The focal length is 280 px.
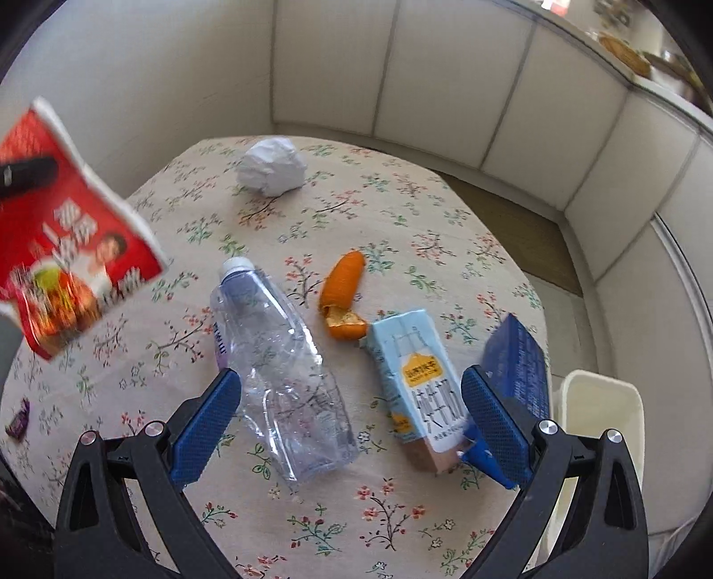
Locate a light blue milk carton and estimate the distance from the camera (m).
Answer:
(419, 379), 0.181 m

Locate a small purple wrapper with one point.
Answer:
[18, 421]

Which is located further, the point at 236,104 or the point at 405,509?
the point at 236,104

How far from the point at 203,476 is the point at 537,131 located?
1.10 meters

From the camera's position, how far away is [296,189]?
318mm

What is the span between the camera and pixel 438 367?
185mm

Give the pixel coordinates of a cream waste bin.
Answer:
(597, 428)

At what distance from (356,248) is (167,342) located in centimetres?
20.7

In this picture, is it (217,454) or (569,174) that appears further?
(569,174)

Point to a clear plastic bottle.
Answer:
(281,356)

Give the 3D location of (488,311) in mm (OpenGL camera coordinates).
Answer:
(142, -18, -261)

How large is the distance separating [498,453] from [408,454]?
12.0 centimetres

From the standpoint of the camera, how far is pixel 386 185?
1.147 feet

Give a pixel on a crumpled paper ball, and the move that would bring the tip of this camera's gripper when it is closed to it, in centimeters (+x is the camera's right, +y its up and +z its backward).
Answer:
(272, 165), offset (-8.7, 17.6, -13.7)

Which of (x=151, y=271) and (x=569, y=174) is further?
(x=569, y=174)

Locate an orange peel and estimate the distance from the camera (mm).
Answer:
(346,290), 228 mm

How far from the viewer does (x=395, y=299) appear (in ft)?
0.84

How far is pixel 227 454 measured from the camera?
0.16 metres

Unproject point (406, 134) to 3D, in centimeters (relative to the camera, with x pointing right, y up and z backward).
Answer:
(18.9, 55.0, -81.9)

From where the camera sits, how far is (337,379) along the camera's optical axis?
0.20 meters

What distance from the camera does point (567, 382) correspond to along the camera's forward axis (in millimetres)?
217

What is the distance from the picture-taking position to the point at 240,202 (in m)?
0.30

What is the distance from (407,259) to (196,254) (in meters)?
0.23
